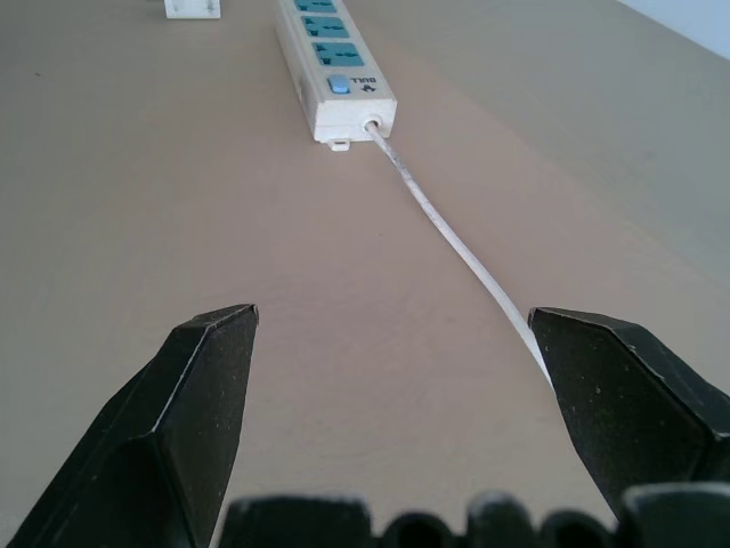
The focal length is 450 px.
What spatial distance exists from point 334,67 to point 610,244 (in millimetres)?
245

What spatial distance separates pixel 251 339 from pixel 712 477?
0.08 meters

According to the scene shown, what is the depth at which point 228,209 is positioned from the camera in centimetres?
27.9

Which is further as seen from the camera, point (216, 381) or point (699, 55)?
point (699, 55)

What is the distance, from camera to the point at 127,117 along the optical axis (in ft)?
1.02

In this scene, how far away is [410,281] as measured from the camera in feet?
0.91

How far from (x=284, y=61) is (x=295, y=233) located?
19.5cm

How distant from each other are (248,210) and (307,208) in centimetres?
3.8

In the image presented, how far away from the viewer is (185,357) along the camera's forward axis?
6.9 centimetres

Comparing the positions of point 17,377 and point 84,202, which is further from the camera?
point 84,202

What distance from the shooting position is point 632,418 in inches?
2.74

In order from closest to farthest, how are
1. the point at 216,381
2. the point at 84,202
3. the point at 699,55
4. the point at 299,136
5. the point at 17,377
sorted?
the point at 216,381 → the point at 17,377 → the point at 84,202 → the point at 299,136 → the point at 699,55

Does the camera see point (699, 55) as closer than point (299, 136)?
No

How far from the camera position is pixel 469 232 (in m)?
0.31

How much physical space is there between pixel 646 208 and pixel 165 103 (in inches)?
15.46

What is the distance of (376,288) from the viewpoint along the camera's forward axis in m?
0.27

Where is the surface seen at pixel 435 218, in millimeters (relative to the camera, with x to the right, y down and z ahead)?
(52, -37, 308)

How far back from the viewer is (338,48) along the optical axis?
346 mm

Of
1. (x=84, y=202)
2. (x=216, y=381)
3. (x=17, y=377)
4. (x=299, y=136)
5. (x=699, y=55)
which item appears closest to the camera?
(x=216, y=381)

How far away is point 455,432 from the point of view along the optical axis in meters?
0.23

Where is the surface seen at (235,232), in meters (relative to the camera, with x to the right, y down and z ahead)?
(-0.074, -0.025, 0.270)

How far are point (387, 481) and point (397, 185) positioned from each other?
0.20m

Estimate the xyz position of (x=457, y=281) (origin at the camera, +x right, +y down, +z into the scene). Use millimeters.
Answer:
(62, 5, 283)
